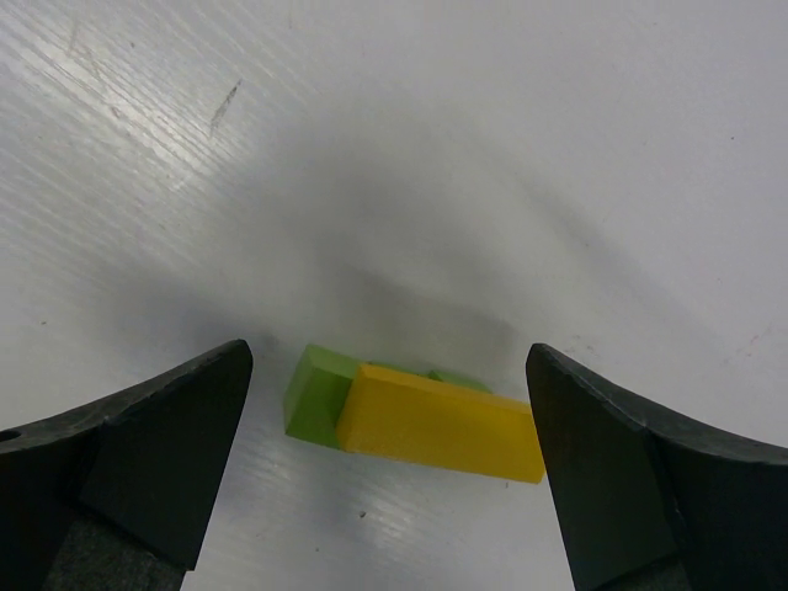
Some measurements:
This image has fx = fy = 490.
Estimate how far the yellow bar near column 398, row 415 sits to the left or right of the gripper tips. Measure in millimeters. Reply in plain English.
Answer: 4 millimetres to the right to line up with the yellow bar near column 398, row 415.
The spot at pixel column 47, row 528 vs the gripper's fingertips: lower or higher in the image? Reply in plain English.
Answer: In the image, the spot at pixel column 47, row 528 appears lower than the gripper's fingertips.
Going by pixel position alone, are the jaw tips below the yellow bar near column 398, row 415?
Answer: No.
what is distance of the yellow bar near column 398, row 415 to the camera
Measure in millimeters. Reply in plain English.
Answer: It's about 153 millimetres away.
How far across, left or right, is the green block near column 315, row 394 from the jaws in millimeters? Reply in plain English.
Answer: 23 millimetres to the left.
